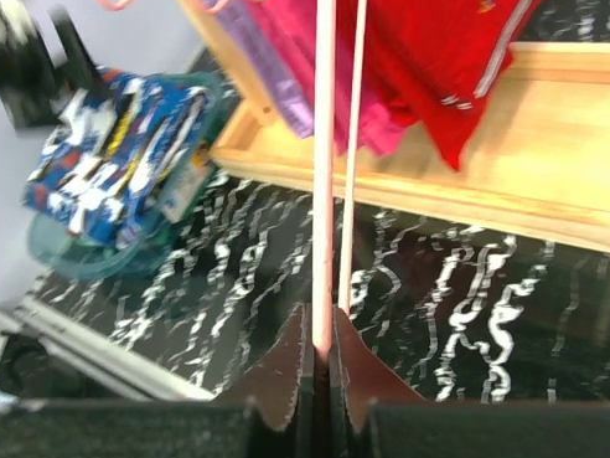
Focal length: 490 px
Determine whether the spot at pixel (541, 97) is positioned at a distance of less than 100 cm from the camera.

Yes.

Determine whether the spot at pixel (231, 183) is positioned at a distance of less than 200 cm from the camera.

Yes.

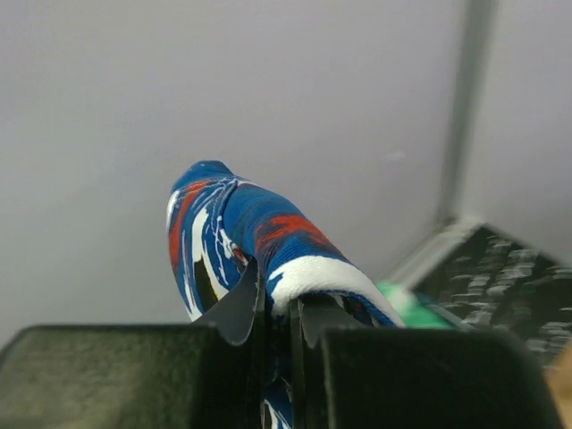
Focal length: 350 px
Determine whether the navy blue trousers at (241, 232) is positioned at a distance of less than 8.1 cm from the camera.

No.

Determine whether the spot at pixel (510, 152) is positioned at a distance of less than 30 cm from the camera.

No.

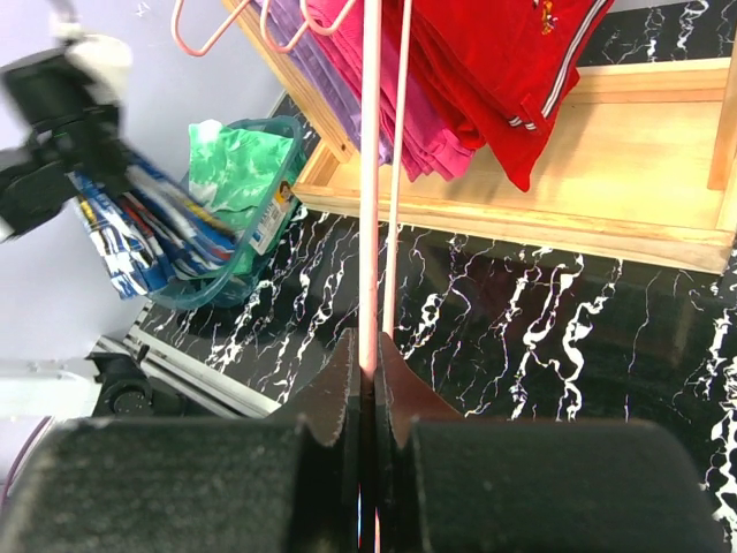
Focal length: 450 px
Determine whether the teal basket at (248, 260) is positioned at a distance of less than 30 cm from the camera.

No.

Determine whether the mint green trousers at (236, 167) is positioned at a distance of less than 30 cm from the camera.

No.

